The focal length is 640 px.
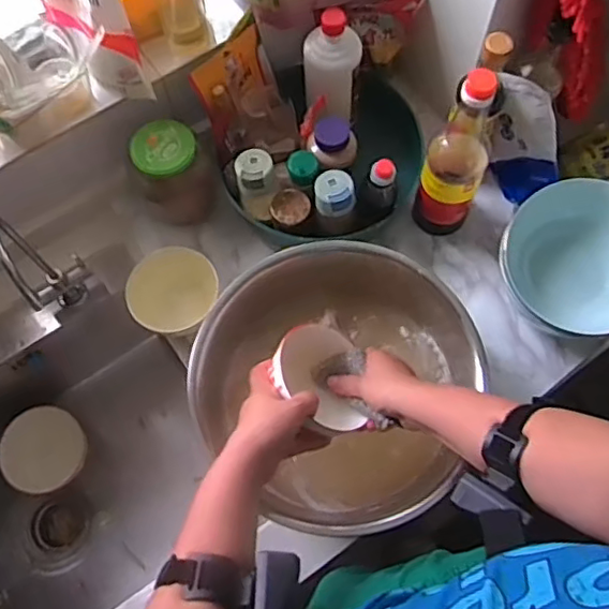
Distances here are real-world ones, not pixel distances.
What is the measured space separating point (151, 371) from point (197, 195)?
1.018 ft

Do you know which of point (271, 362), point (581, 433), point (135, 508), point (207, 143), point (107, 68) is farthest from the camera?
point (135, 508)

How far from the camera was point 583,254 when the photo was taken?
32.31 inches

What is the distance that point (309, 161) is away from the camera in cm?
81.7

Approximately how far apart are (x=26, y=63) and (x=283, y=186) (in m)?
0.34

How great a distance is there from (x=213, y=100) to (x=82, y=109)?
0.17 meters

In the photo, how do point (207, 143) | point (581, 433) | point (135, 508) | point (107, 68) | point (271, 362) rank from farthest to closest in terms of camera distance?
point (135, 508)
point (207, 143)
point (107, 68)
point (271, 362)
point (581, 433)

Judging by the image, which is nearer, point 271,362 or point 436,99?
point 271,362

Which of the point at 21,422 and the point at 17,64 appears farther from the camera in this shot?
the point at 21,422

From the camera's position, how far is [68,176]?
2.976ft

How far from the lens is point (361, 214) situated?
2.801ft

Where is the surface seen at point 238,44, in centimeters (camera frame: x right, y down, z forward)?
(-8.5, -33.7, 82.6)

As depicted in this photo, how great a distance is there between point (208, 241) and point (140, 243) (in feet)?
0.34

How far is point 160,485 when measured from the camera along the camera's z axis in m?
1.02

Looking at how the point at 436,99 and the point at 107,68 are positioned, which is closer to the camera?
the point at 107,68

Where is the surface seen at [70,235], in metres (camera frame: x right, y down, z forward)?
(-0.336, -0.099, 0.915)

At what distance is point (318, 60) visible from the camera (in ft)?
2.73

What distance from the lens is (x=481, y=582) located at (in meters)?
0.36

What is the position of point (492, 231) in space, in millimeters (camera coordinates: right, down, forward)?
(274, -107, 927)

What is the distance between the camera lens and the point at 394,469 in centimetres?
80.5

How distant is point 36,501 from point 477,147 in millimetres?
829

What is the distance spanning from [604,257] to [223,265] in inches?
19.94

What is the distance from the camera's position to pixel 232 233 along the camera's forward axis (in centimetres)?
92.1
